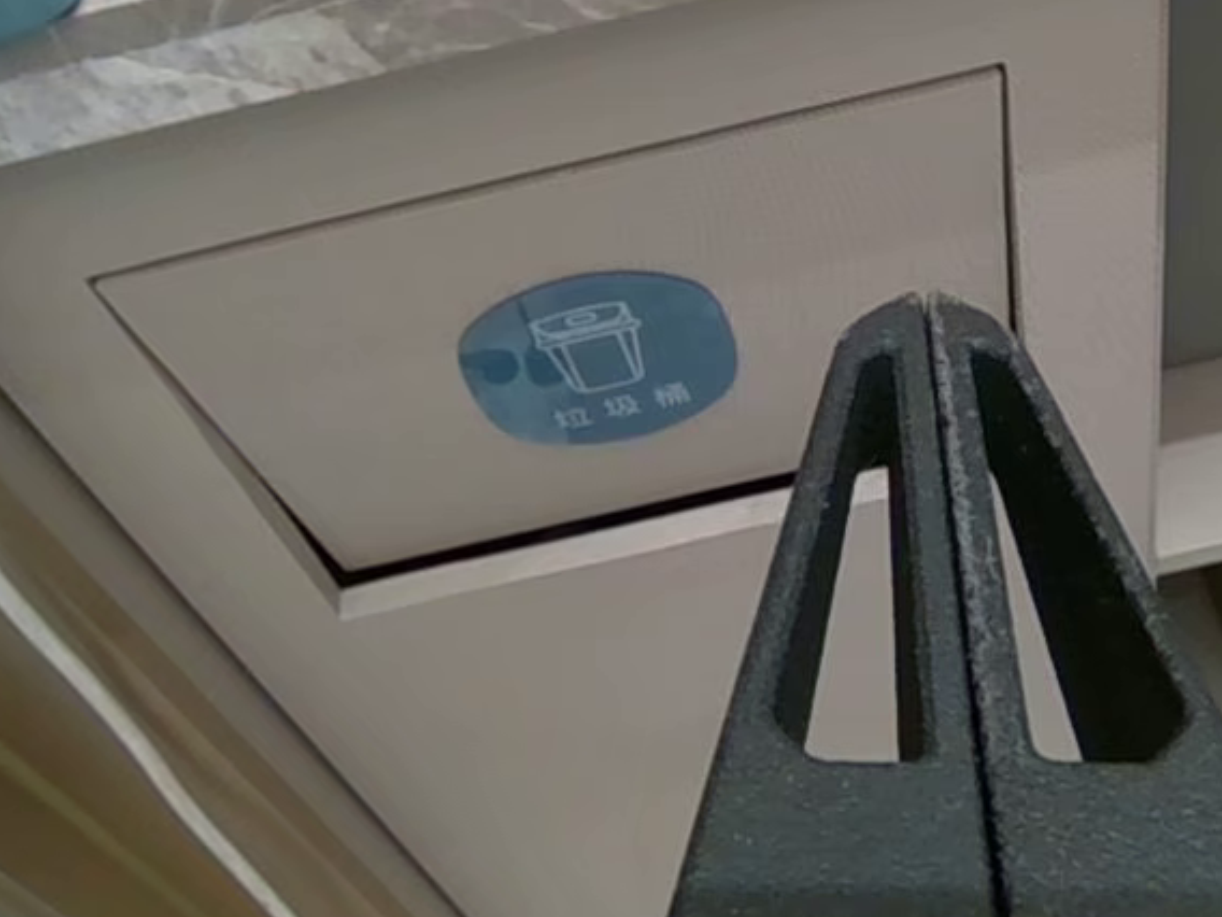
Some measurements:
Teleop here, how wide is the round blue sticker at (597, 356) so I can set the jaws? 9.9 cm
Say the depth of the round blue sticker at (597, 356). 52.5 cm
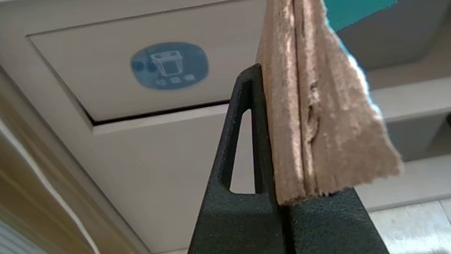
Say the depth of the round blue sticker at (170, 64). 51.4 cm
